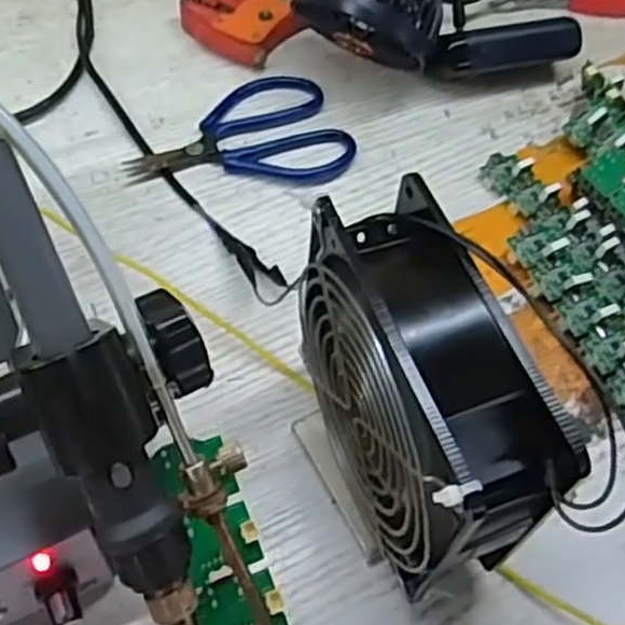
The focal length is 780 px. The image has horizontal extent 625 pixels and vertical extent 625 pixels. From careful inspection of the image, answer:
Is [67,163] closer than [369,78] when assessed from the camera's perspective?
Yes

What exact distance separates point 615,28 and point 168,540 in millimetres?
485

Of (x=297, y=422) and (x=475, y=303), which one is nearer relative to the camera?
(x=475, y=303)

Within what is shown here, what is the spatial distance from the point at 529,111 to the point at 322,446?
263 millimetres

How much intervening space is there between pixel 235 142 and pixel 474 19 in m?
0.206

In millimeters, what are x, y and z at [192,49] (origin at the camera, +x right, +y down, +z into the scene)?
(-77, -169, 485)

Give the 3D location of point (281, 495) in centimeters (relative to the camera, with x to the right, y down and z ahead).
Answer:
(-1.3, 7.8, 34.6)

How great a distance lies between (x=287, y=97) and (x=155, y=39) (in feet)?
0.323

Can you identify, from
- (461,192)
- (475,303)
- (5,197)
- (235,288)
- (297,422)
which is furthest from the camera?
(461,192)

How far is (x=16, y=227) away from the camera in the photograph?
0.189 meters

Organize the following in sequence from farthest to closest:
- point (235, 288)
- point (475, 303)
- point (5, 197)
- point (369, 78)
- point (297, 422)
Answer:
point (369, 78), point (235, 288), point (297, 422), point (475, 303), point (5, 197)

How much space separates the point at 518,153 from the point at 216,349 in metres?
0.220

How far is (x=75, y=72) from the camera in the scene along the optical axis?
46.7 cm

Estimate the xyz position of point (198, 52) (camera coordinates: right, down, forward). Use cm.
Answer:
(-7.2, -16.6, 48.3)

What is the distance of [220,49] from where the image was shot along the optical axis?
0.473 metres

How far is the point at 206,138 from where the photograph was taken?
439 mm

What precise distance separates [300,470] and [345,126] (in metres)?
0.217

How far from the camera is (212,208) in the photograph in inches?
16.53

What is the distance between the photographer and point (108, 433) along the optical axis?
0.640 ft

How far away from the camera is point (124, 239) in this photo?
16.22 inches

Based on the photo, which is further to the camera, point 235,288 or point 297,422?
point 235,288

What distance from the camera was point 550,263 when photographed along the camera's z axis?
401 millimetres

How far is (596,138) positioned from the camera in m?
0.443
